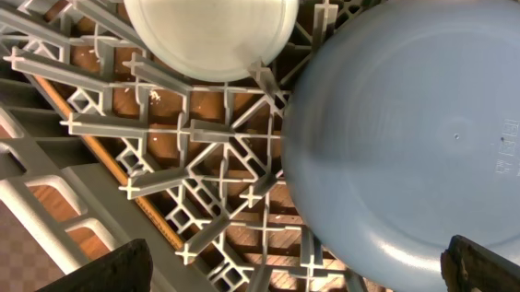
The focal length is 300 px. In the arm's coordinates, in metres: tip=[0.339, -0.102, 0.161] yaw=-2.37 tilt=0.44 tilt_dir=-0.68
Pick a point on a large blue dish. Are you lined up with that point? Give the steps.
Large blue dish: pixel (443, 136)
Spot straight below the gripper: (300, 213)
Gap right in the image ≈ 0.075 m
Gap up in the image ≈ 0.046 m
Image right, in the arm's axes = (cos(yaw), sin(yaw)) = (cos(-2.37), sin(-2.37)) = (-0.717, -0.697)
Image up, in the arm's axes = (-sin(yaw), cos(yaw)) = (0.697, -0.717)
Move = gap right * image right + gap up * image up = 0.075 * (-0.717, -0.697) + 0.046 * (0.697, -0.717) = (-0.022, -0.085) m
New position = tip + move = (0.339, -0.102) + (-0.022, -0.085) = (0.317, -0.187) m
Distance to move = sqrt((-0.022)^2 + (-0.085)^2) = 0.088 m
Lined up (within 0.02 m)? 0.088 >= 0.02, so no
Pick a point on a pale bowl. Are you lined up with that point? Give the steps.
Pale bowl: pixel (211, 31)
Spot straight below the gripper: (300, 213)
Gap right in the image ≈ -0.054 m
Gap up in the image ≈ 0.108 m
Image right, in the arm's axes = (cos(yaw), sin(yaw)) = (cos(-2.37), sin(-2.37)) = (-0.717, -0.697)
Image up, in the arm's axes = (-sin(yaw), cos(yaw)) = (0.697, -0.717)
Move = gap right * image right + gap up * image up = -0.054 * (-0.717, -0.697) + 0.108 * (0.697, -0.717) = (0.114, -0.040) m
New position = tip + move = (0.339, -0.102) + (0.114, -0.040) = (0.453, -0.142) m
Distance to move = sqrt(0.114^2 + (-0.040)^2) = 0.121 m
Lined up (within 0.02 m)? 0.121 >= 0.02, so no
